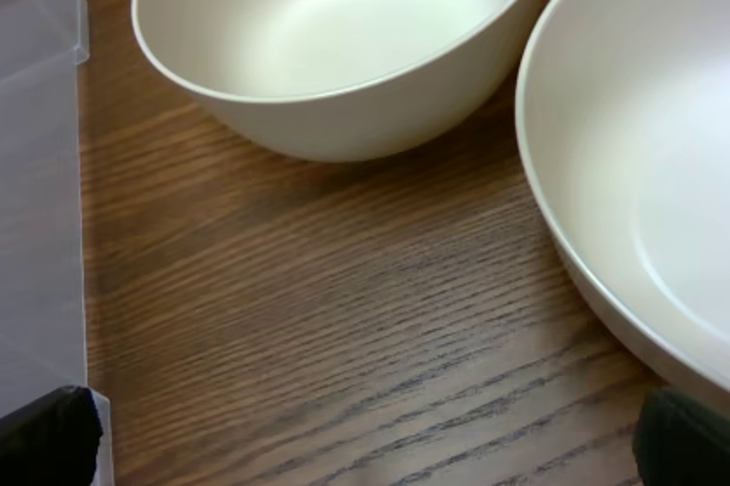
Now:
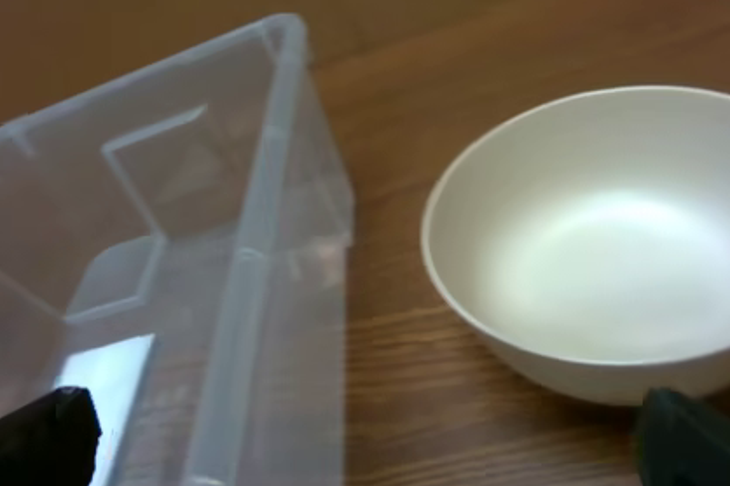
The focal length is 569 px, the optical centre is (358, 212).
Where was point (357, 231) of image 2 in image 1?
[91, 43]
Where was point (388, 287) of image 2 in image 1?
[130, 96]
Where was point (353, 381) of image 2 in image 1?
[96, 202]
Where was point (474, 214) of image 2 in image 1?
out of view
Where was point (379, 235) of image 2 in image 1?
[117, 42]
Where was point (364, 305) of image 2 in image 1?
[103, 120]
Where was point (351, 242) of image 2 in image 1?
[86, 56]
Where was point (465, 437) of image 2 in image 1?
[220, 229]
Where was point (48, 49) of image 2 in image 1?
out of view
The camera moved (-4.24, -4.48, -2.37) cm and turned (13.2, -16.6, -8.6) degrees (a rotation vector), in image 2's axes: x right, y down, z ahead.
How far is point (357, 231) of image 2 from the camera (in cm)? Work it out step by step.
In image 1: (91, 43)
Lens distortion: small
Corrected for the turn = (91, 43) rotated by (-13.2, 16.6, 8.6) degrees = (295, 165)
Parallax in y = 165 - 231 = -66 px
Pixels from centre = 165 - 212 = -47 px
Depth = (focal length × move down - pixels from centre × move ahead) / parallax = (569 × (-4.48) - (-47) × (-2.37)) / (-66) = (-2549.12 - 111.39) / (-66) = -2660.51 / (-66) = 40.3 cm
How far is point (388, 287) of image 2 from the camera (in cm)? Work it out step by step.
In image 1: (130, 96)
Lens distortion: small
Corrected for the turn = (130, 96) rotated by (-13.2, 16.6, 8.6) degrees = (317, 214)
Parallax in y = 214 - 287 = -73 px
Pixels from centre = 214 - 212 = 2 px
Depth = (focal length × move down - pixels from centre × move ahead) / parallax = (569 × (-4.48) - 2 × (-2.37)) / (-73) = (-2549.12 - (-4.74)) / (-73) = -2544.38 / (-73) = 34.9 cm
